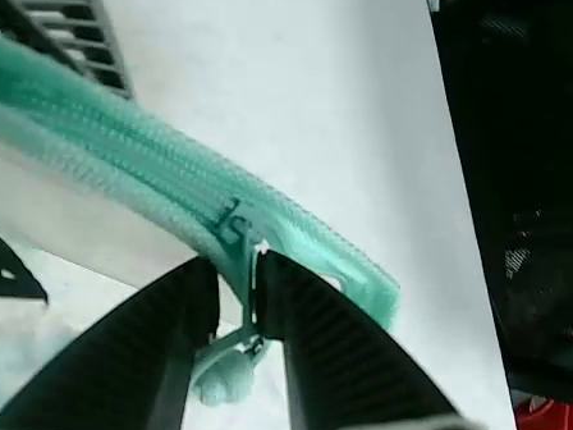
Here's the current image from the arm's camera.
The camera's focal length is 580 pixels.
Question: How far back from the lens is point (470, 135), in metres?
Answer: Roughly 0.642 m

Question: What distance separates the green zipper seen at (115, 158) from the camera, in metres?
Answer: Roughly 0.124 m

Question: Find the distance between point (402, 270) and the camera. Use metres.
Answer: Roughly 0.495 m

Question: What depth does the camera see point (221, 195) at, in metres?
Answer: Roughly 0.131 m

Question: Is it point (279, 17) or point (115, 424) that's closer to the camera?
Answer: Point (115, 424)

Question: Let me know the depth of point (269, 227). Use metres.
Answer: Roughly 0.136 m

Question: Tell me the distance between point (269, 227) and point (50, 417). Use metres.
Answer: Roughly 0.065 m

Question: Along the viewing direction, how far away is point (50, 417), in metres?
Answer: Roughly 0.086 m

